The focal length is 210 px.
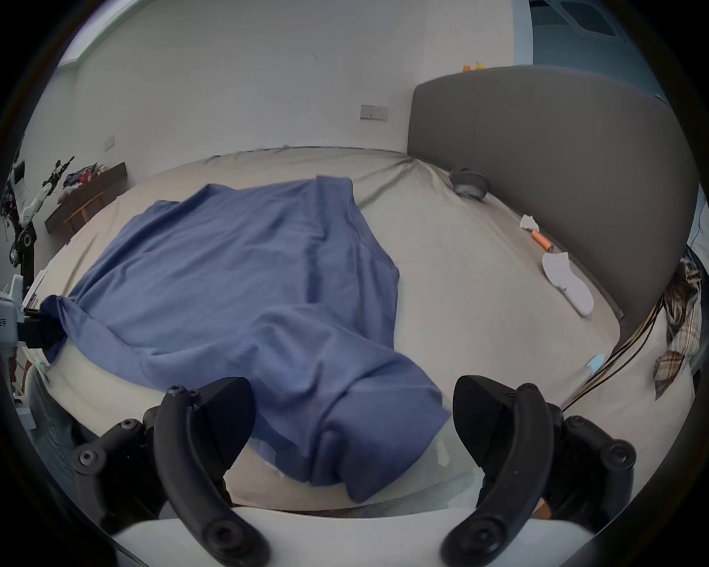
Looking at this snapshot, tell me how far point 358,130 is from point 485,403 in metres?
1.47

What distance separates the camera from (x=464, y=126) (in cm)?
59.9

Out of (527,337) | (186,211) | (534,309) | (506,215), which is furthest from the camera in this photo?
(506,215)

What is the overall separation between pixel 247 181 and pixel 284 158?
361mm

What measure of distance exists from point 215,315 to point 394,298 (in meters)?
0.17

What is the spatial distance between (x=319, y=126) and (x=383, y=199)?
1.09 m

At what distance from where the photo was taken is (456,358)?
15.9cm

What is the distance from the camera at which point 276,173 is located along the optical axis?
565 mm

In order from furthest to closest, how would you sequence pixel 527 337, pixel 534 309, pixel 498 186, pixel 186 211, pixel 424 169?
pixel 424 169, pixel 498 186, pixel 186 211, pixel 534 309, pixel 527 337

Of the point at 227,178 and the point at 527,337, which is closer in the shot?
the point at 527,337

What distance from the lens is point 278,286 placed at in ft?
0.64

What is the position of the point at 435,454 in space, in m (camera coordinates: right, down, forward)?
(0.055, 0.115, 0.104)

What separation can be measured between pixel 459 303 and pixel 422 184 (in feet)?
1.52

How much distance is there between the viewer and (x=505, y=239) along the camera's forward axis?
0.34m

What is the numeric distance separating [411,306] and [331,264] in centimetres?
9.6

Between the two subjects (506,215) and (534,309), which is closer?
(534,309)

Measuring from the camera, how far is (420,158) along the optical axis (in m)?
1.03

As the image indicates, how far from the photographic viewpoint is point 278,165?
0.66 metres

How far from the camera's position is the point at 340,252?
24.3cm

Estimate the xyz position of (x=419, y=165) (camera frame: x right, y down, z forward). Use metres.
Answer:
(0.285, -0.516, 0.796)

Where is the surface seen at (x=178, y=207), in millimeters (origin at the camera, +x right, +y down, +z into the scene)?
(-366, -160, 317)

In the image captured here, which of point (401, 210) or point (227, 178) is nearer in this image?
point (401, 210)

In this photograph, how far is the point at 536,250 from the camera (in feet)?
1.07
